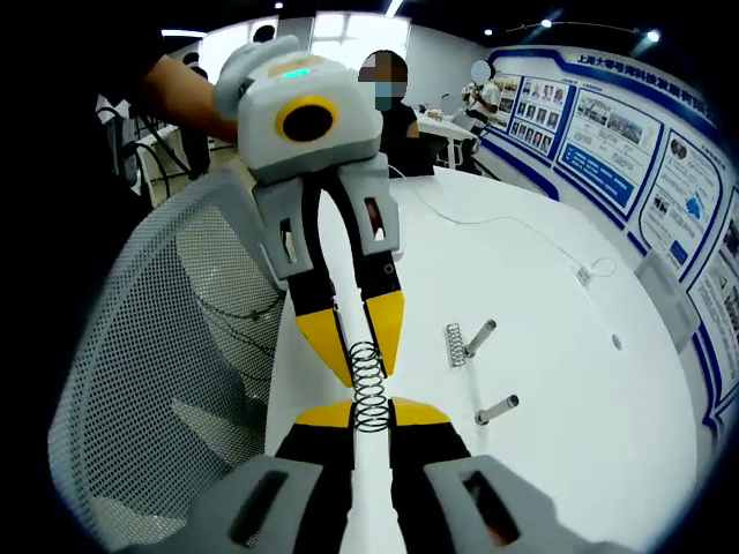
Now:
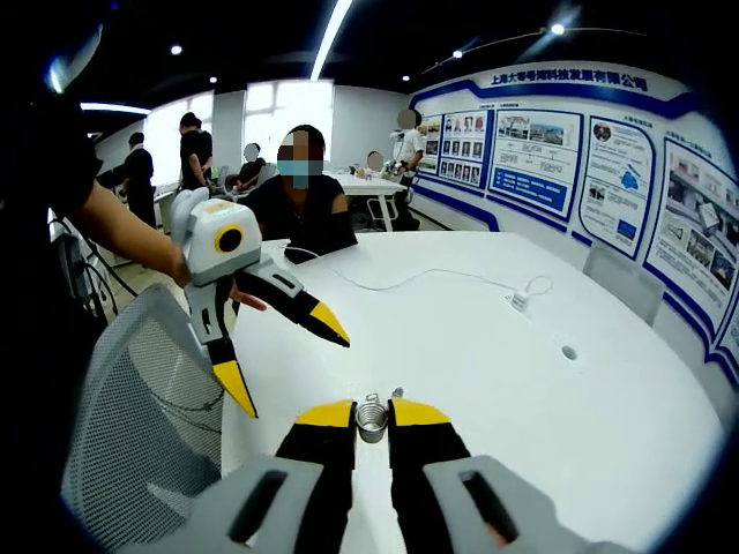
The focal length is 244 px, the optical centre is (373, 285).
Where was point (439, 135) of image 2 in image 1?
[515, 95]
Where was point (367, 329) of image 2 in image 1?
[447, 258]
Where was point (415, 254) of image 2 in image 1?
[491, 199]
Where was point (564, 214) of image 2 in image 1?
[625, 211]
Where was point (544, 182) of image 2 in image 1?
[613, 174]
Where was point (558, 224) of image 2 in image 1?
[617, 219]
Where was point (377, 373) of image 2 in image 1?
[456, 305]
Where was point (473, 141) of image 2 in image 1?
[550, 110]
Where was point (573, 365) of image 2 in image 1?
[617, 355]
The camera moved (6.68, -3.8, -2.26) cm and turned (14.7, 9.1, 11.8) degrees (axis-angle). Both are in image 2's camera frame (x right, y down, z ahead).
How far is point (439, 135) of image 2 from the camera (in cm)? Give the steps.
Match in image 1: (515, 95)
Lens distortion: too large to triangulate
Depth ≈ 325.7 cm
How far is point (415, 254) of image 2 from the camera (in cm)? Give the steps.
Match in image 1: (491, 199)
Lens distortion: too large to triangulate
Depth ≈ 72.0 cm
